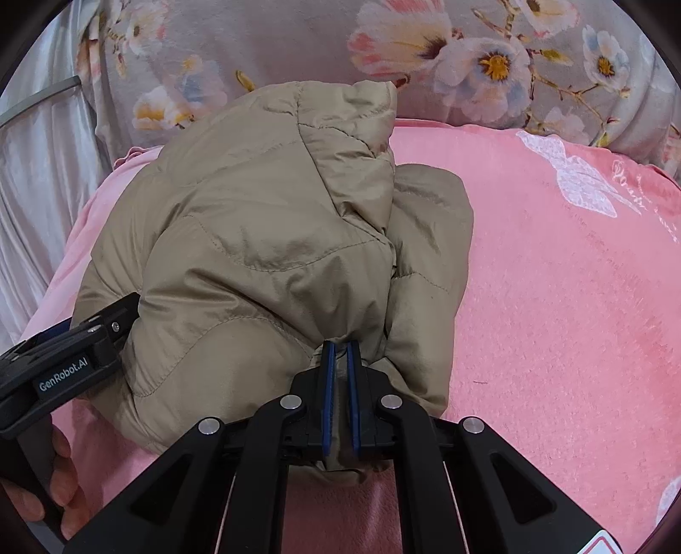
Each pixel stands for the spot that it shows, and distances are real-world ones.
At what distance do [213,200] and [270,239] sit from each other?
0.046 metres

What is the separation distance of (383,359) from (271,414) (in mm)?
56

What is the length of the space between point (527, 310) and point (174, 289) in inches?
8.01

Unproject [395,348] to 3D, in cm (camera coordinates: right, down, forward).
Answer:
(2.2, 2.6, 10.6)

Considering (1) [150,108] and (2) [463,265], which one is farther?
(1) [150,108]

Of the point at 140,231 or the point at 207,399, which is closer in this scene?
the point at 207,399

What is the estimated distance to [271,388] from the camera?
3.71 inches

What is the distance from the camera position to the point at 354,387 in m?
0.083

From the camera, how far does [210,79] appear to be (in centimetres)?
37.3

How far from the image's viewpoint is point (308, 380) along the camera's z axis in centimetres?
8.8

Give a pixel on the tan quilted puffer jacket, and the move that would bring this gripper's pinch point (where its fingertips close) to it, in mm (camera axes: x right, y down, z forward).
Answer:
(264, 256), offset (-33, -49, -24)

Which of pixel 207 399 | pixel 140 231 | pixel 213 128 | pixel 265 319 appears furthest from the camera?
pixel 213 128

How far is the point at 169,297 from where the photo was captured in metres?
0.100

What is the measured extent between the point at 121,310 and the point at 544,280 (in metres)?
0.284

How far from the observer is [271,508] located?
3.8cm

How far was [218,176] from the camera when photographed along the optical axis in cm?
12.8

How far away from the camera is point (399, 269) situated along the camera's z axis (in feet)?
0.405

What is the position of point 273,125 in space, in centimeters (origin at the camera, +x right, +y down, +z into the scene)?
(-4.6, -10.7, 14.9)
